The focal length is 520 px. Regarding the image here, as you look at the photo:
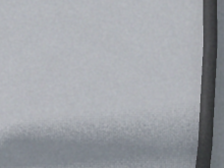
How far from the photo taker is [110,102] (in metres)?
0.121

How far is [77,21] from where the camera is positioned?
12.3 centimetres

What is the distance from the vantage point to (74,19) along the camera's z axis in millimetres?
123

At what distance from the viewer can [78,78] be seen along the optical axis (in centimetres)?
12.2

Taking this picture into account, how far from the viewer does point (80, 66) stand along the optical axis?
0.400 feet

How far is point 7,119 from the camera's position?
0.120 m
